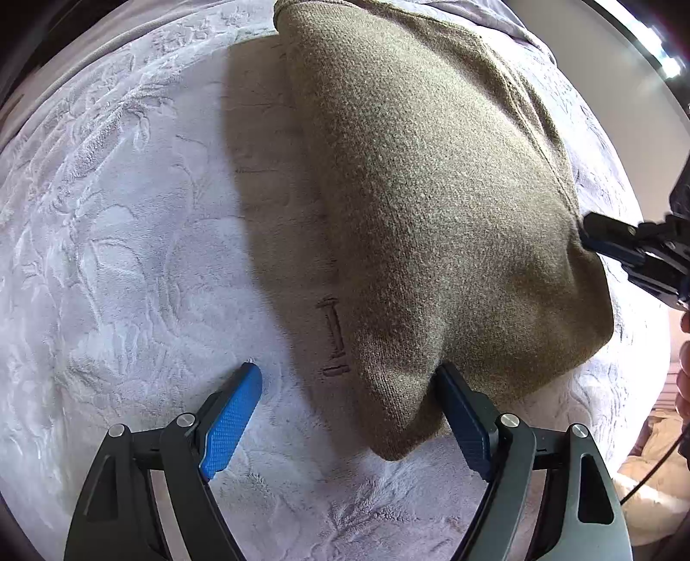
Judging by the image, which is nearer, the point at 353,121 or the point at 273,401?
the point at 353,121

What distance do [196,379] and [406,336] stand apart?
0.113 meters

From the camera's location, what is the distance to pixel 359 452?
134 mm

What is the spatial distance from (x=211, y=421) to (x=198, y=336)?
0.070 meters

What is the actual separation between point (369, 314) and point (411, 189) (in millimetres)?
52

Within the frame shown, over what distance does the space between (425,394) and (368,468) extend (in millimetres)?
71

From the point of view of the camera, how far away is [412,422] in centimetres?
10.0

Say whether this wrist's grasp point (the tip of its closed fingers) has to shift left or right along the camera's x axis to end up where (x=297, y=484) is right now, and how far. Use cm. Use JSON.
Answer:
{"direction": "left", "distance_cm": 2.8}

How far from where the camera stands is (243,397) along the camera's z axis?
0.333ft

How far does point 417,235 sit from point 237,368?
109mm

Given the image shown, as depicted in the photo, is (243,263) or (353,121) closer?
(353,121)

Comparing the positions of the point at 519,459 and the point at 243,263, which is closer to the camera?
the point at 519,459

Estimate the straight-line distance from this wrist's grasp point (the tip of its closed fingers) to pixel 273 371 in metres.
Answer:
0.039

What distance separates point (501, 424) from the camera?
0.064 m

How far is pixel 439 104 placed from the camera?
0.347 ft

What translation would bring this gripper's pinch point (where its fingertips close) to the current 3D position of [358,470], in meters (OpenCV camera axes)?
(0.008, 0.069, 0.002)

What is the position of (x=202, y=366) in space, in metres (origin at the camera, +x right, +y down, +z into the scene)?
(-0.078, 0.040, 0.126)

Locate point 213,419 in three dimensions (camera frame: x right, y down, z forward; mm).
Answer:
(-44, 41, 73)

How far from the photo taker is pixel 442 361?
0.109 meters

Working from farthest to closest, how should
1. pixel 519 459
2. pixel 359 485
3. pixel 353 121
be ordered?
pixel 359 485 → pixel 353 121 → pixel 519 459

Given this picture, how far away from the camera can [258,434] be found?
12.7 centimetres

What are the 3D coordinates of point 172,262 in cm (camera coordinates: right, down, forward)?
(-10.0, -1.8, 13.0)

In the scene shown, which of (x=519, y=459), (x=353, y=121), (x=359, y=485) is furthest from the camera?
(x=359, y=485)

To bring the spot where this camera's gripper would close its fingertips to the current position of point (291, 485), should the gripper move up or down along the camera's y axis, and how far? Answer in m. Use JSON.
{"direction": "down", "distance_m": 0.078}

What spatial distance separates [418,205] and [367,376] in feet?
0.231

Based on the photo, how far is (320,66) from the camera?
0.095m

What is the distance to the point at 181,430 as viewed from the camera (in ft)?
0.200
